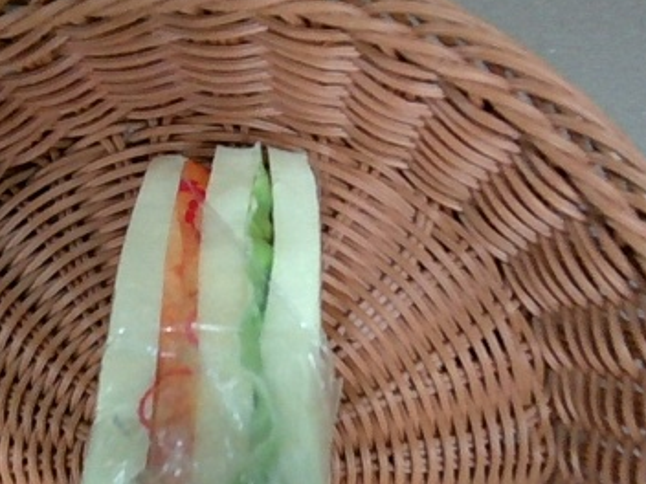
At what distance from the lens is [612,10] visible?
0.716ft

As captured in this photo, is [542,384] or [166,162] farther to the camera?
[542,384]

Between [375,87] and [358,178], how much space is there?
0.113 ft

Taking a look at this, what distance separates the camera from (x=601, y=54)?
0.22 metres

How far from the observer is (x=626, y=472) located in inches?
7.88

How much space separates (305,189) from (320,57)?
35mm

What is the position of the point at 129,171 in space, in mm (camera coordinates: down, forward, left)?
(-21, 208, 58)

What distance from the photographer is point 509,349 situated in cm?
21.5

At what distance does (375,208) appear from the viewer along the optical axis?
21.0cm

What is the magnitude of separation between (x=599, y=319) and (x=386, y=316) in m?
0.06

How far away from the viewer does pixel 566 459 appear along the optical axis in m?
0.22

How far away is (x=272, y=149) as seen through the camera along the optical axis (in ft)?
0.66

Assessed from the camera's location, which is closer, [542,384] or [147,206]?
[147,206]

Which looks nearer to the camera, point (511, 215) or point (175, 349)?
point (175, 349)

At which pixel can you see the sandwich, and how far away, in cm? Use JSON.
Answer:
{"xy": [206, 464], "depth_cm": 14.1}

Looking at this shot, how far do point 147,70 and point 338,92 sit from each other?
0.05m

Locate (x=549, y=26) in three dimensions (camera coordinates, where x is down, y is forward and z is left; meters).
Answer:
(-0.062, 0.219, -0.064)

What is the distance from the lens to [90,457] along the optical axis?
145mm
